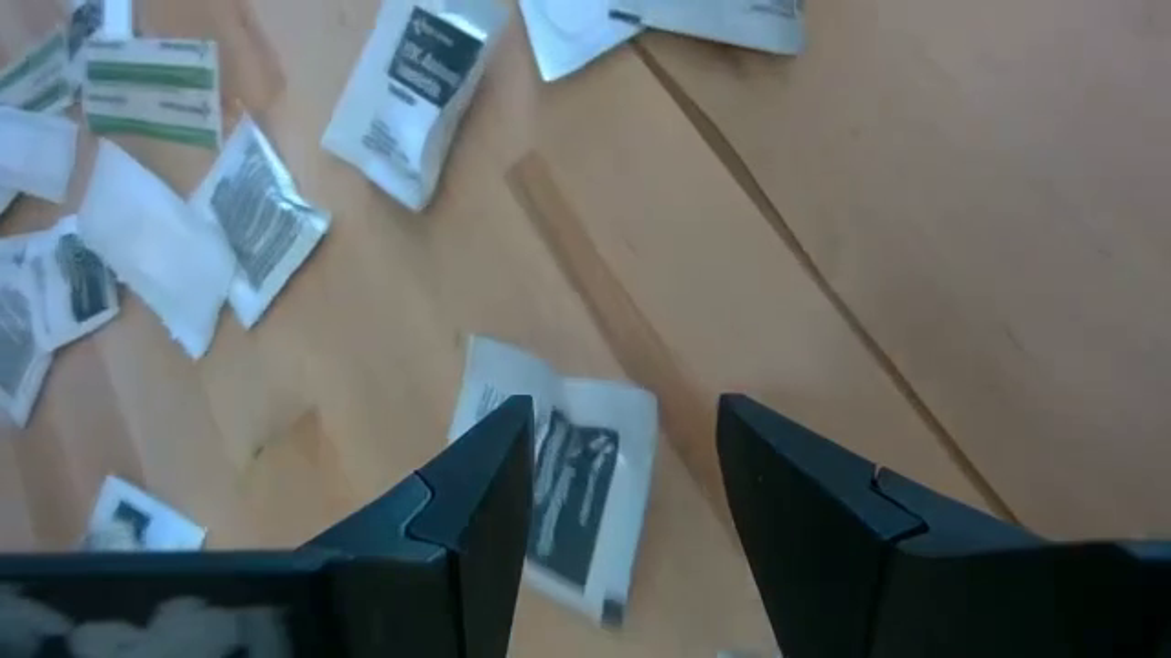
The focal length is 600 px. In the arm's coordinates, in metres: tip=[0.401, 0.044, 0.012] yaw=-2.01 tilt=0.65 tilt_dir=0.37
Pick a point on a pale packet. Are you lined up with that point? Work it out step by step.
Pale packet: pixel (165, 249)
Where the gripper would land if lowered vertically: (680, 418)
Offset right in the picture ~ -0.185 m
Offset up in the picture ~ 0.053 m
Picture right, in the arm's axes = (cos(yaw), sin(yaw)) = (cos(-2.01), sin(-2.01)) = (-0.425, -0.905)
Picture up, in the arm's axes = (-sin(yaw), cos(yaw)) = (0.905, -0.425)
Move = offset right * picture right + offset up * picture up = -0.185 * (-0.425, -0.905) + 0.053 * (0.905, -0.425) = (0.127, 0.145) m
Target = tip + move = (0.401, 0.044) + (0.127, 0.145) = (0.528, 0.189) m
Distance to move = sqrt(0.127**2 + 0.145**2) = 0.193 m
Lined up (within 0.02 m)? 0.193 >= 0.02, so no
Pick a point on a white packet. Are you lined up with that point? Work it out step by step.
White packet: pixel (416, 74)
Where the gripper would land if lowered vertically: (680, 418)
Offset right in the picture ~ -0.072 m
Offset up in the picture ~ 0.091 m
Picture right, in the arm's axes = (cos(yaw), sin(yaw)) = (cos(-2.01), sin(-2.01)) = (-0.425, -0.905)
Picture up, in the arm's axes = (-sin(yaw), cos(yaw)) = (0.905, -0.425)
Move = offset right * picture right + offset up * picture up = -0.072 * (-0.425, -0.905) + 0.091 * (0.905, -0.425) = (0.113, 0.026) m
Target = tip + move = (0.401, 0.044) + (0.113, 0.026) = (0.514, 0.070) m
Distance to move = sqrt(0.113**2 + 0.026**2) = 0.116 m
Lined up (within 0.02 m)? 0.116 >= 0.02, so no
